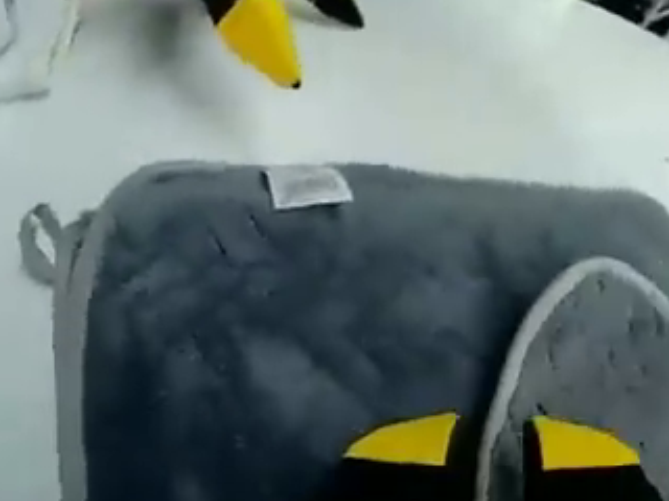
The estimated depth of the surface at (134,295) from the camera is 5.5 in.
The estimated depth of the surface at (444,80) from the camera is 11.9 in.
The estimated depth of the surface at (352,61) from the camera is 11.3 in.
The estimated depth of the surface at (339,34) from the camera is 12.0 in.
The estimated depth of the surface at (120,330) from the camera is 5.1 in.
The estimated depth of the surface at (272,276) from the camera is 6.1 in.
